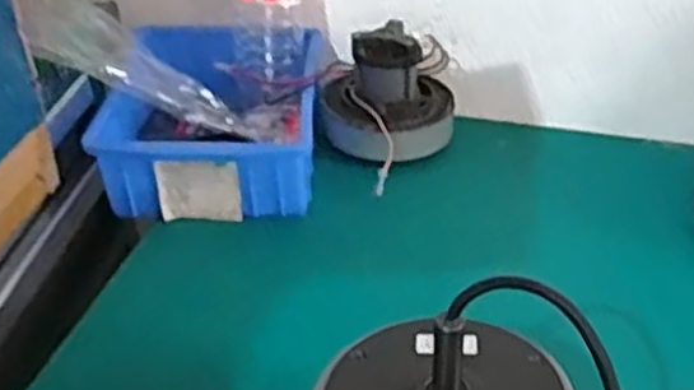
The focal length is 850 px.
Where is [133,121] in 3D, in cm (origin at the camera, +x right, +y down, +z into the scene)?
(-19.1, -6.4, 86.0)

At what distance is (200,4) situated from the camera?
0.942m

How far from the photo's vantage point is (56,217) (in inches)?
30.41

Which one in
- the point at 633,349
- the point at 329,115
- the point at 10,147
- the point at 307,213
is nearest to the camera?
the point at 10,147

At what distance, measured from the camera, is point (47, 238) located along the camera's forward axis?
2.505 feet

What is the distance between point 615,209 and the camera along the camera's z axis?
0.747 m

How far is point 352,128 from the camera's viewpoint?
830mm

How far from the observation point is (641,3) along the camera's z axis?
0.823m

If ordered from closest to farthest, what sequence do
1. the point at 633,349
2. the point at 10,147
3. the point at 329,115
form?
the point at 10,147
the point at 633,349
the point at 329,115

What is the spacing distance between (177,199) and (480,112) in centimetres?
33.3

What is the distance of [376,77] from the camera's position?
83.4cm

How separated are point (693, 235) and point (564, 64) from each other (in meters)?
0.247

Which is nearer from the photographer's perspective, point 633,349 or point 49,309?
point 633,349

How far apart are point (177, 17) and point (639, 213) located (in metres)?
0.516

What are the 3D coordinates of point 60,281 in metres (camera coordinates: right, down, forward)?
(-0.278, 0.090, 0.918)

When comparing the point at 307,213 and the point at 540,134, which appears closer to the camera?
the point at 307,213

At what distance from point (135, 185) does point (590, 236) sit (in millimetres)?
383

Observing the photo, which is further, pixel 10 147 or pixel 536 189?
pixel 536 189

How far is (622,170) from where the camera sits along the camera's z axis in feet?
2.630

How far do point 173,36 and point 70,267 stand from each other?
0.255 metres

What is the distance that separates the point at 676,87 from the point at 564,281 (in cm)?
30.4

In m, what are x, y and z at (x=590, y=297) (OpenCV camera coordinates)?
(0.190, 0.079, 0.643)

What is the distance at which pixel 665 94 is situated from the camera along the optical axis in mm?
857
